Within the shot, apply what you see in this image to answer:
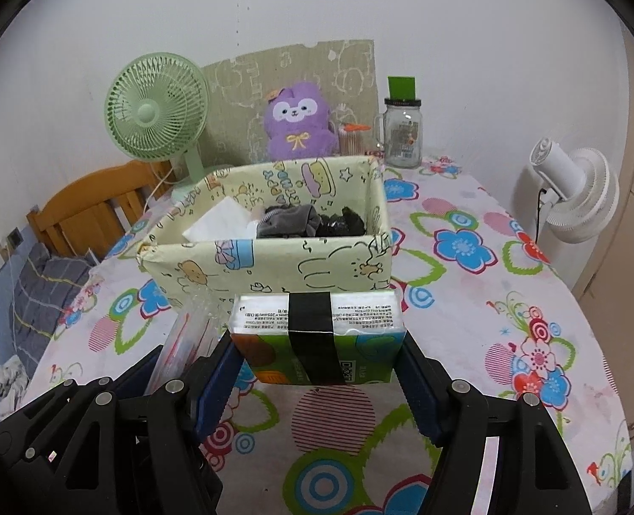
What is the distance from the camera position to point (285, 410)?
16.3 centimetres

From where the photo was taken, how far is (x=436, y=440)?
0.189 feet

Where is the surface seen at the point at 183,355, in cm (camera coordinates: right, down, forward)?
(-6.5, 4.7, 10.9)

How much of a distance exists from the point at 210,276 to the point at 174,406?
0.385ft

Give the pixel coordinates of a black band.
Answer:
(316, 337)

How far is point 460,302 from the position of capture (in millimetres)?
215

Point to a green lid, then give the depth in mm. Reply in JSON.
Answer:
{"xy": [401, 88], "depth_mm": 385}

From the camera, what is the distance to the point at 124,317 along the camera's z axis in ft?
0.829

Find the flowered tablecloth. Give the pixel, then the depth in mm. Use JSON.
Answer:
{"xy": [509, 294], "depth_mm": 210}

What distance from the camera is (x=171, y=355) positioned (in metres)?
0.107

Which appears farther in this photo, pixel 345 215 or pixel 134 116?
pixel 134 116

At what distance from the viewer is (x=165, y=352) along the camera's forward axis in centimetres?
10.9

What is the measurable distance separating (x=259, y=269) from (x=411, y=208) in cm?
27.0

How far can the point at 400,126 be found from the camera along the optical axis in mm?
428

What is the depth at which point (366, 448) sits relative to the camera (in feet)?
0.441

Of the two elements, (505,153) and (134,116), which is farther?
(505,153)

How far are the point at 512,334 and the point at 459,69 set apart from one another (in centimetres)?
60.8

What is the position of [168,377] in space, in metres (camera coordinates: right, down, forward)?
(-0.071, 0.056, 0.100)

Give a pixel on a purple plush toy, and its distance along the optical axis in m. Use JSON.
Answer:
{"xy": [298, 122], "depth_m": 0.457}

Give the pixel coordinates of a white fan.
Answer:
(574,187)

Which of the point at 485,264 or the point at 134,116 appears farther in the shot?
the point at 134,116
